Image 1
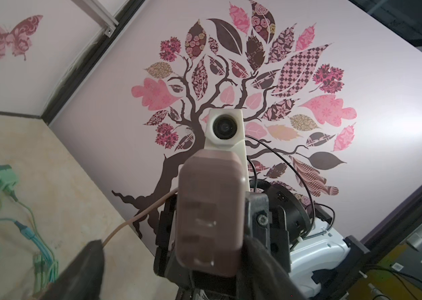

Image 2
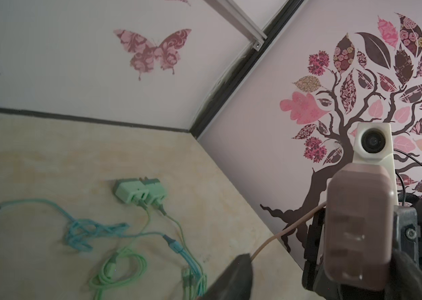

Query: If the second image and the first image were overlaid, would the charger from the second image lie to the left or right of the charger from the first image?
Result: right
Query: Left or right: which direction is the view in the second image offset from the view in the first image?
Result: left
